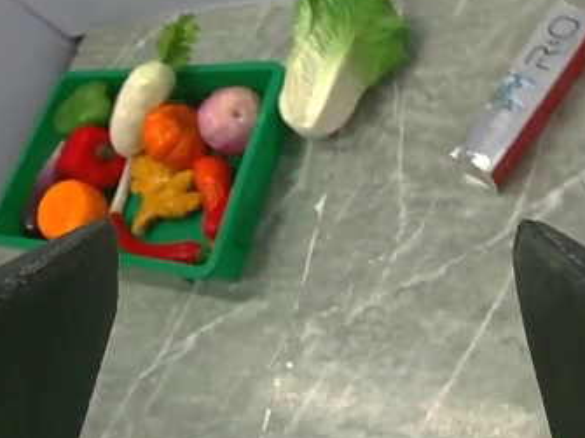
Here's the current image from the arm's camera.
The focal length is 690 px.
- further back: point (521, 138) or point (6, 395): point (521, 138)
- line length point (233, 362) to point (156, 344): 101 mm
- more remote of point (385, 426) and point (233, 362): point (233, 362)
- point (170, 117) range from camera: 767 mm
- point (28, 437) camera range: 113 mm
